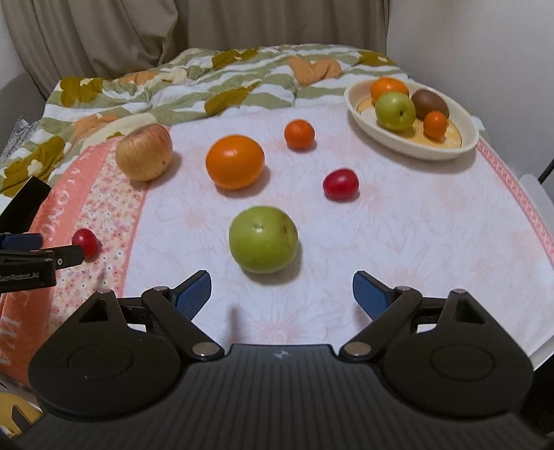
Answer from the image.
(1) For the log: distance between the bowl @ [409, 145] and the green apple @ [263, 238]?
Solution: approx. 0.193 m
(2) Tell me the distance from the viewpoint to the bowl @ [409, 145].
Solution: approx. 0.252 m
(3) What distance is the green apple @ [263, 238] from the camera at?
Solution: approx. 0.178 m
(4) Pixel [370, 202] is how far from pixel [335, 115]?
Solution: approx. 0.165 m
